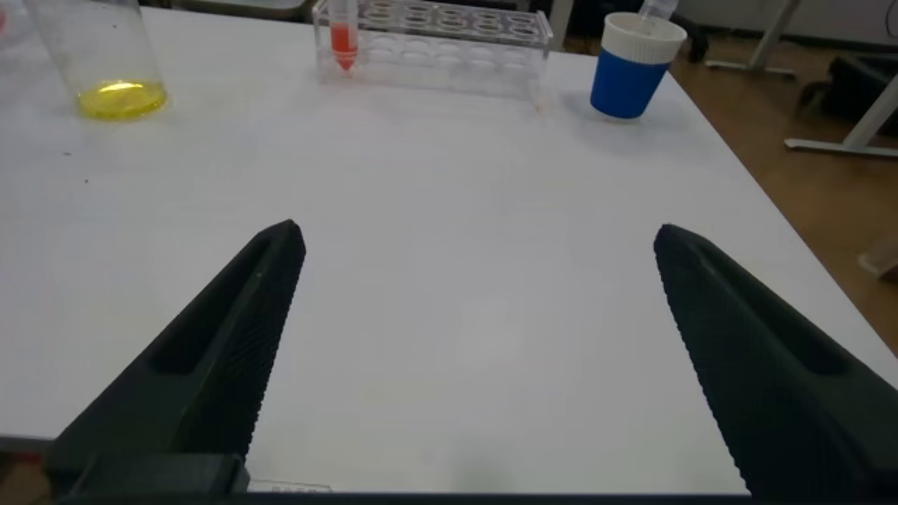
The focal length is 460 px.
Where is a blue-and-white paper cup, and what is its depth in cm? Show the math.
Position in the image: (640, 49)
Endpoints: (598, 60), (664, 73)
Apparent size = √((664 − 598)² + (73 − 60)²) = 67 px
True size ≈ 6.5 cm
Depth = focal length × true size / apparent size = 460 × 6.5 / 67 = 44.6 cm
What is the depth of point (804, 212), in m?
1.684
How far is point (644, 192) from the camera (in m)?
0.395
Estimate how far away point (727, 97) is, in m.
2.405
